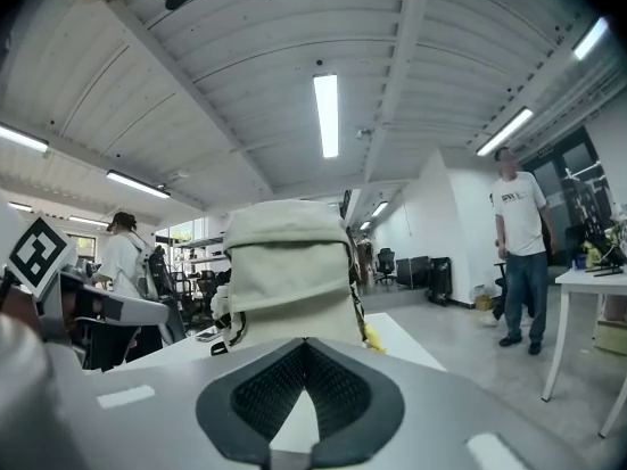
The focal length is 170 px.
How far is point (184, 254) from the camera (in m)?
3.541
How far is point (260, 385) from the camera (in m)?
0.062
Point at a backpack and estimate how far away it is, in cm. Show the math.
Pixel: (286, 268)
Edge pixels: (230, 277), (348, 270)
Size in the image = √((348 - 230)² + (277 - 270)²) = 118 px
Actual size ≈ 23.4 cm
Distance from the camera = focal length · actual size / size in the image = 170 · 23.4 / 118 = 33.7 cm
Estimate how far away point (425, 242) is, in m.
3.217
